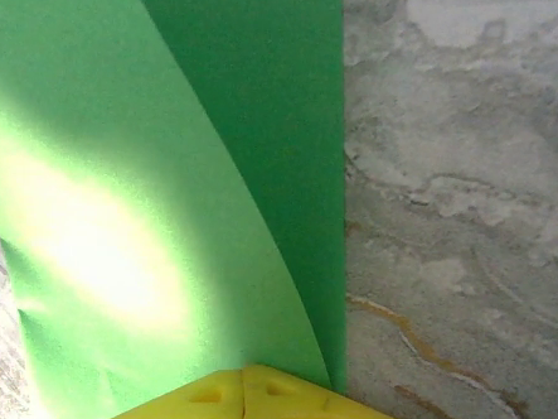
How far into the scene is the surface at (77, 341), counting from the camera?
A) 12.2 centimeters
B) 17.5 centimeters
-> A
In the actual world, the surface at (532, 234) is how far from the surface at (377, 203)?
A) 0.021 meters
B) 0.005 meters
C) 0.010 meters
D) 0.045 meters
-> A
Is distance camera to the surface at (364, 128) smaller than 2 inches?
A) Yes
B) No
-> B
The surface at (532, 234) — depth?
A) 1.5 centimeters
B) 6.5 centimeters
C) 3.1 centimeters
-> B
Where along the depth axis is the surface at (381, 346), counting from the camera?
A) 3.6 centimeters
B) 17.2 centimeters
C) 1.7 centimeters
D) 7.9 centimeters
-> D
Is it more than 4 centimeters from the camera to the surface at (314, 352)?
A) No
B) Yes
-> B
